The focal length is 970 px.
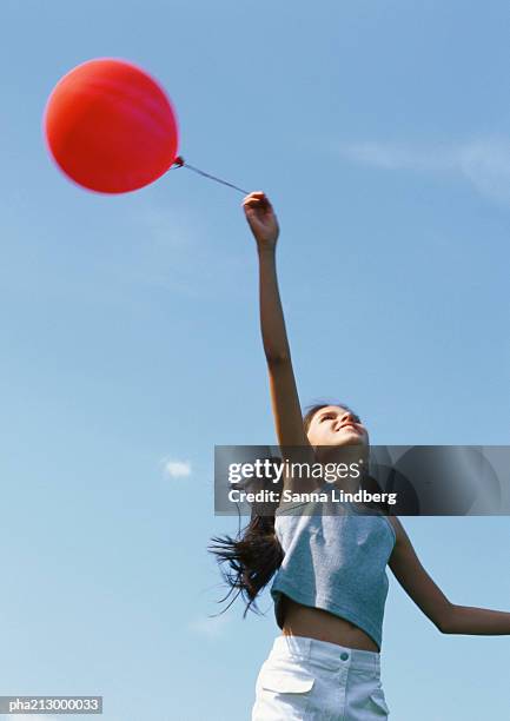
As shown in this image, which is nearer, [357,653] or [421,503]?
[357,653]

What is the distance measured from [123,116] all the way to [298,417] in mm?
1594

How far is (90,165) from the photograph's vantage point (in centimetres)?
439

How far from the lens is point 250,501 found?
484 cm

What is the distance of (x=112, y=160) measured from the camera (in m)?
4.39

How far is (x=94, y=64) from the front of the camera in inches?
177

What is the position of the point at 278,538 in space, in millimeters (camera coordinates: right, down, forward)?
(108, 820, 4438)

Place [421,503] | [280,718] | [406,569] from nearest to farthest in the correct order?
[280,718], [406,569], [421,503]

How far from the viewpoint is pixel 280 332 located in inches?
158

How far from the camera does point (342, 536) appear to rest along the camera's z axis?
13.6 ft

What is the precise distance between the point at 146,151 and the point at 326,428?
60.4 inches

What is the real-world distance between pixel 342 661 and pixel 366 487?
38.1 inches

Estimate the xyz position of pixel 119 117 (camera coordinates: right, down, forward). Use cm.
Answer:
(-61, -110, 437)

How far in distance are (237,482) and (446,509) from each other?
1.58 m

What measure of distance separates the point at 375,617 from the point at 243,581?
2.87ft

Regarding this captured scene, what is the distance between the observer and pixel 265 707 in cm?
389

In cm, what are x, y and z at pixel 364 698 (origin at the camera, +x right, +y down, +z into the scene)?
(43, 134, 382)

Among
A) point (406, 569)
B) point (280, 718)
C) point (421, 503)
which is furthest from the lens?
point (421, 503)

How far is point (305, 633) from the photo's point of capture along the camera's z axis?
12.8 ft

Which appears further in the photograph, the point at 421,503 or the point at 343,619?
the point at 421,503

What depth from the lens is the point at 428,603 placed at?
176 inches

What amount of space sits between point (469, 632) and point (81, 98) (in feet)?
9.85
